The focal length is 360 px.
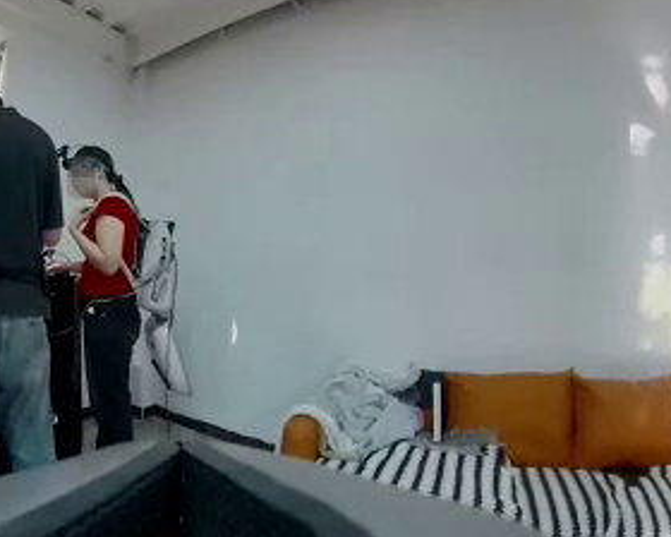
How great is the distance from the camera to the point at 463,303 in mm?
1644

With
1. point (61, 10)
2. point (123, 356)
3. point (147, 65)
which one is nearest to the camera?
point (123, 356)

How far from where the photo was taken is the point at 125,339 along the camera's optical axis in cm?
126.6

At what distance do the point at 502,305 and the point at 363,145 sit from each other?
94.5 cm

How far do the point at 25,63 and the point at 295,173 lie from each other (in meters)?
1.808

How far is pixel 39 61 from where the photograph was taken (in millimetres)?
1534

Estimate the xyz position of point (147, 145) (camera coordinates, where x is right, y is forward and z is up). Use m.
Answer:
(-1.283, 2.263, 0.913)

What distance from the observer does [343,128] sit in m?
1.829

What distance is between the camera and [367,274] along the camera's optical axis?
1.775m

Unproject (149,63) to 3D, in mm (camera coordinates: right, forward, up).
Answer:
(-1297, 2298, 1619)

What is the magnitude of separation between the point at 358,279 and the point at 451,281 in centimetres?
41.4

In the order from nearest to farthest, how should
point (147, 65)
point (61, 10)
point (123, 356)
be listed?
point (123, 356), point (61, 10), point (147, 65)

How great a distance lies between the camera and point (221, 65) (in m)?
2.079

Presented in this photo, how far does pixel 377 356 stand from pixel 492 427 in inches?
21.82

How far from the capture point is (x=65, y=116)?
1.747 meters

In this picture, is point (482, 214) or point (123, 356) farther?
point (482, 214)

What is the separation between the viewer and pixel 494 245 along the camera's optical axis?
161.4 cm

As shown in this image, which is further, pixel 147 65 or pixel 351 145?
pixel 147 65

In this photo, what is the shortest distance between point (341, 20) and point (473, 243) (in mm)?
1334

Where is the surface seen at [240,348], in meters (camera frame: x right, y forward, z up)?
(-0.505, 1.965, -0.454)

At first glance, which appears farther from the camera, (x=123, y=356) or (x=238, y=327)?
(x=238, y=327)

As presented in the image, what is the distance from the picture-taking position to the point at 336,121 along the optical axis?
1.845 meters

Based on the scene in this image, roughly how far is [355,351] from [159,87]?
7.294 ft
